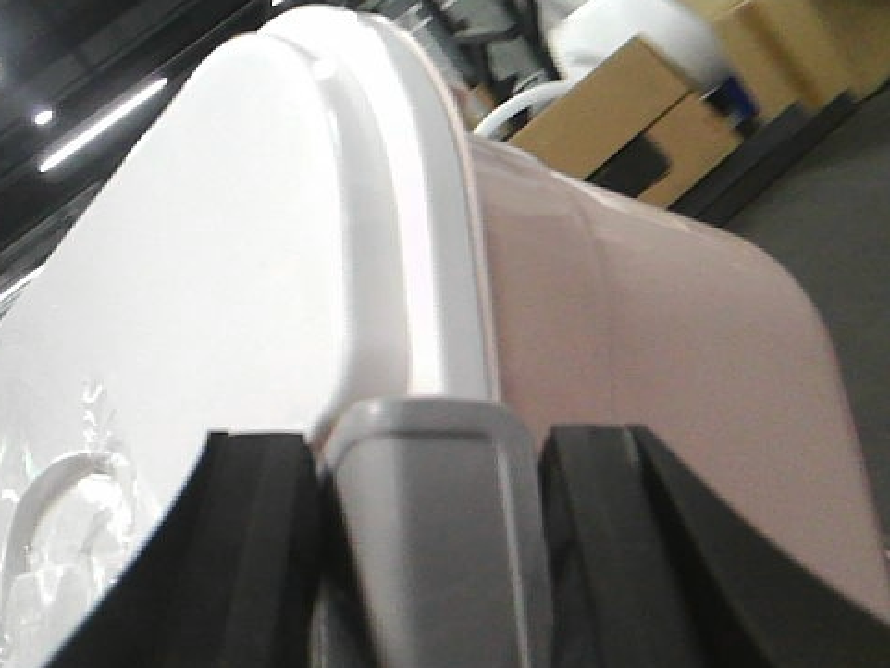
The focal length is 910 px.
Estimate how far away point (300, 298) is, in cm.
13.2
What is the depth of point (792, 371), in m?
0.215
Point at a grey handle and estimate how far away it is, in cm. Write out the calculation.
Pixel: (428, 574)
Opposite edges: (354, 572), (544, 551)
Size in pixels = √((544 − 354)² + (572 − 551)²) = 191 px
Real size ≈ 2.1 cm
Distance = focal length × real size ÷ size in pixels = 910 × 2.1 ÷ 191 = 10.0 cm
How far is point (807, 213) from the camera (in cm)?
113.7
